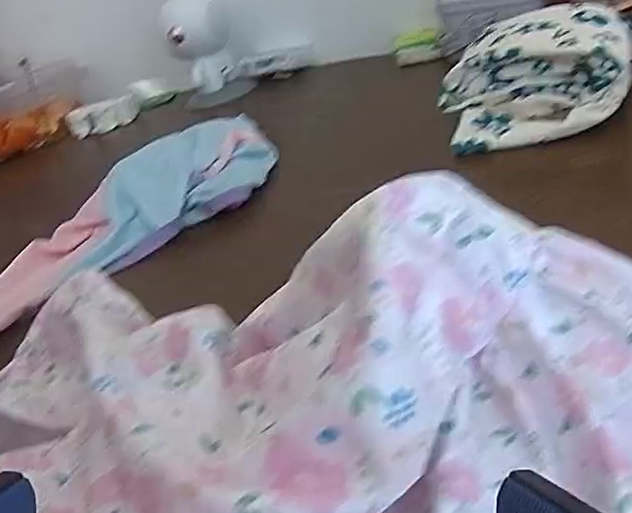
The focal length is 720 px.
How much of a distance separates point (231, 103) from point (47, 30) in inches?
15.64

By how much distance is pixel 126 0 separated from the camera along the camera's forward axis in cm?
90.8

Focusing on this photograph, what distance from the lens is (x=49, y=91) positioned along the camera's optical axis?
0.92 meters

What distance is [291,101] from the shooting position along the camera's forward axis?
73.2cm

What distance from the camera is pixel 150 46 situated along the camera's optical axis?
0.93 meters

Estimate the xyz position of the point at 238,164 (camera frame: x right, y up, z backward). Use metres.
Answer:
(-0.060, 0.071, -0.558)

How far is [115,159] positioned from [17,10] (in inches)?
17.12

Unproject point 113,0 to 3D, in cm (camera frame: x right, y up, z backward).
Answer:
(-27.0, 35.1, -91.8)

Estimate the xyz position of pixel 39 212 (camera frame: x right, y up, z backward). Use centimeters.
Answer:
(-26.9, 4.5, -67.3)

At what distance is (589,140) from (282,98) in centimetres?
37.5

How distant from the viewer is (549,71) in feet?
1.59

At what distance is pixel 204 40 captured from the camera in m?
0.78

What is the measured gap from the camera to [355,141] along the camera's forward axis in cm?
57.6

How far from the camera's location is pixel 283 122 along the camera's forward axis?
67.8 cm

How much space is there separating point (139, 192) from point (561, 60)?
32.9 centimetres

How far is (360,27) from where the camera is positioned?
0.80 metres
